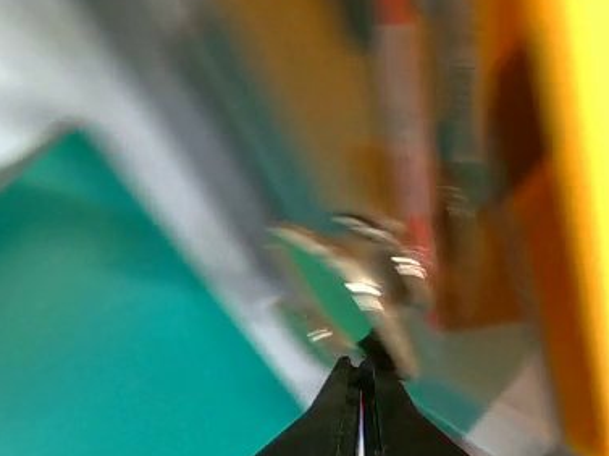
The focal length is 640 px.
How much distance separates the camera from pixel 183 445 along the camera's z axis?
25.9 centimetres

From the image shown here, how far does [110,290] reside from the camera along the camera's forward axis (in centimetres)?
21.9

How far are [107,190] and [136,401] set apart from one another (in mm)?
82

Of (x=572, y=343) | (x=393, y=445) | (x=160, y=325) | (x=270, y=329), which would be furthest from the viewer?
(x=270, y=329)

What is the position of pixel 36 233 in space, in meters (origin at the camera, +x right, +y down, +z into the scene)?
(-0.080, 0.002, 0.199)

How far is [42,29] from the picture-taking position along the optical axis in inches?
7.27

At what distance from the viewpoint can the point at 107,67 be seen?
19.8cm

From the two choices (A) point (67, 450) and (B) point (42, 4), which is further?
(A) point (67, 450)

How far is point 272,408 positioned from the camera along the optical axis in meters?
0.287

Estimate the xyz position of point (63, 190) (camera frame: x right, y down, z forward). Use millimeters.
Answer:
(-72, -11, 200)

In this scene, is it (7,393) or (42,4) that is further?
(7,393)

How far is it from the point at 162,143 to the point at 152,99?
1.4 centimetres

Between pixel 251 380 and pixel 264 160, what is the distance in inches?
3.76

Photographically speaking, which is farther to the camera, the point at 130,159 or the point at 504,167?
the point at 130,159

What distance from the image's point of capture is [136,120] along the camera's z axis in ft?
0.685

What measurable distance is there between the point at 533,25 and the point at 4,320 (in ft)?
0.583

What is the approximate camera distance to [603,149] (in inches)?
3.74

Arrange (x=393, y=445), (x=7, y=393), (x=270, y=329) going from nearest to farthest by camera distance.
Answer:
(x=393, y=445), (x=7, y=393), (x=270, y=329)

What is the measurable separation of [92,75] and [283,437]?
14.1 cm

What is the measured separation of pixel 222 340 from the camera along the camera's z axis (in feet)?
0.841

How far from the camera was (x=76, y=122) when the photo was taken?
19.7cm

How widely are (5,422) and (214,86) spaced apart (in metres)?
0.129

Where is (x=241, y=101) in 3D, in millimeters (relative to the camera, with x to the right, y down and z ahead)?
(-22, -44, 229)
